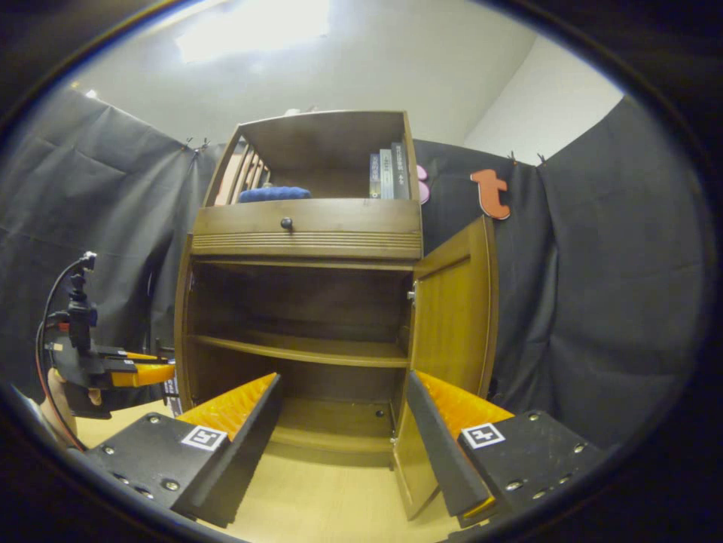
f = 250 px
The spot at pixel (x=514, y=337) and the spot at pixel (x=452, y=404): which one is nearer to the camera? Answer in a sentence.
The spot at pixel (x=452, y=404) is closer to the camera.
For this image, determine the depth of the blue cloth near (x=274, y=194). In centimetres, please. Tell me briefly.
Roughly 54.8 centimeters from the viewpoint.
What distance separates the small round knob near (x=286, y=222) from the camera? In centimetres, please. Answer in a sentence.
The small round knob near (x=286, y=222) sits about 48.6 centimeters away.
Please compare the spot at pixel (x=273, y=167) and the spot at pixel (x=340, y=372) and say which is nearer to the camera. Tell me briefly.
Closer: the spot at pixel (x=340, y=372)
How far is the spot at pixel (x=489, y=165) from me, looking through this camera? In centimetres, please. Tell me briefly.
Maybe 98.3 centimeters.
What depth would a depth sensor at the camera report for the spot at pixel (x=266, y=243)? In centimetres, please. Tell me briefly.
About 49.2 centimeters from the camera.
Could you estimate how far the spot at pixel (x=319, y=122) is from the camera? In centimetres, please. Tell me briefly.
Maybe 68.6 centimeters.
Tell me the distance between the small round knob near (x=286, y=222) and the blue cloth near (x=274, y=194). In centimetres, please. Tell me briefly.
~13.2 centimeters
